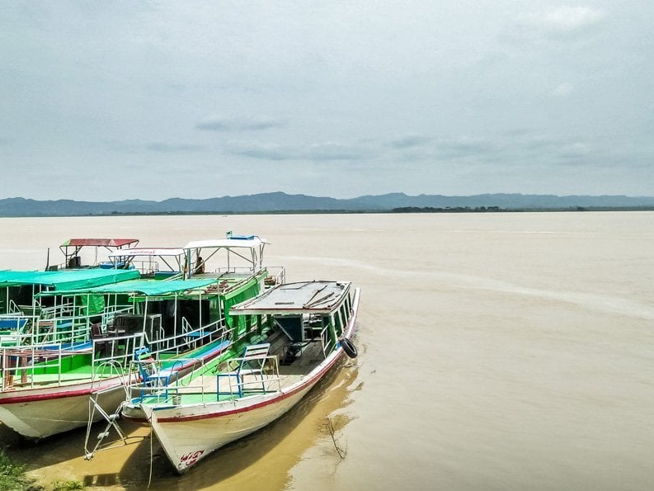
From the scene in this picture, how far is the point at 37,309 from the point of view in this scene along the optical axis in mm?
15198

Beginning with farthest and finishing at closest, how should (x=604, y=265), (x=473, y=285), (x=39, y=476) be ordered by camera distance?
1. (x=604, y=265)
2. (x=473, y=285)
3. (x=39, y=476)

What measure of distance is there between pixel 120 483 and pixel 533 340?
45.1ft

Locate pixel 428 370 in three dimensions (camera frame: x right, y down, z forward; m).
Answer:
(2.89, 3.55, 15.51)

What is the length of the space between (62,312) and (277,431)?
23.0 ft

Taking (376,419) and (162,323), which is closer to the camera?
(376,419)

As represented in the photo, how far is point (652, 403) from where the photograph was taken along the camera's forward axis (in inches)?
498

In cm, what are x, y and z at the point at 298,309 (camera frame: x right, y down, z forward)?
(-68, 151, 1302)

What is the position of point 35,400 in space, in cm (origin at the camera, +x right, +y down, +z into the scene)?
(-530, 283, 1008)

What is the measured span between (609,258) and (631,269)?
6.68m

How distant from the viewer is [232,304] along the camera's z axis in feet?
50.0

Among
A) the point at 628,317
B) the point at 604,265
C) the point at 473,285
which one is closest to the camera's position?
the point at 628,317

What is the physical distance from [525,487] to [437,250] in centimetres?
4190

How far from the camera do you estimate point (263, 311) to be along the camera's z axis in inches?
513

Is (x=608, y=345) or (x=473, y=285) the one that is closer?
(x=608, y=345)

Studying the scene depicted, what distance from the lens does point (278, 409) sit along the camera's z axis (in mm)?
11147

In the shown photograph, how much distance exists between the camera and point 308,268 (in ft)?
121

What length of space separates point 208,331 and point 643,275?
2762cm

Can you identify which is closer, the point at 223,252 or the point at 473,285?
the point at 473,285

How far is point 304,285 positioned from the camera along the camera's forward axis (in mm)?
17862

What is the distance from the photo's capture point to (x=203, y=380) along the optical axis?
11799 millimetres

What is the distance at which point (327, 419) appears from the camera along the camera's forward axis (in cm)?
1228

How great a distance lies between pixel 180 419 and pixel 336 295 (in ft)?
24.4
